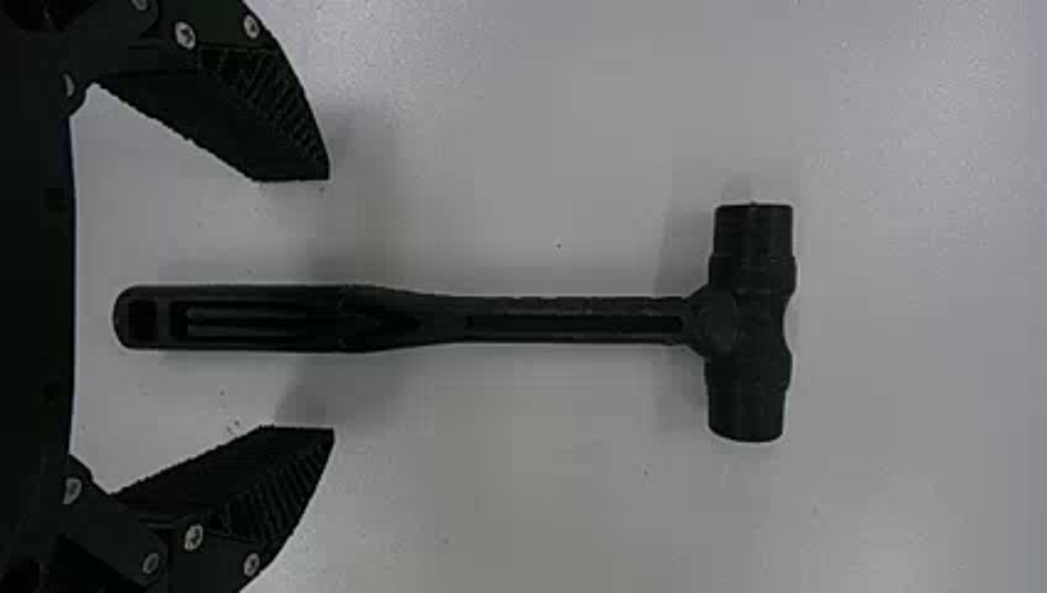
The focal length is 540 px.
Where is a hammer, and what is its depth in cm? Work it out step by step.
Location: (354, 319)
Opposite edges: (135, 288), (784, 324)
Size in pixels = sqrt((784 - 135)**2 + (324 - 288)**2) = 650 px
Real size ~ 19.5 cm
Distance from the camera = focal length * real size / size in pixels = 540 * 19.5 / 650 = 16.2 cm
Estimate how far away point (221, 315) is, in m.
0.160
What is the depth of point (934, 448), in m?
0.179
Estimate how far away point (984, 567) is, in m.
0.183
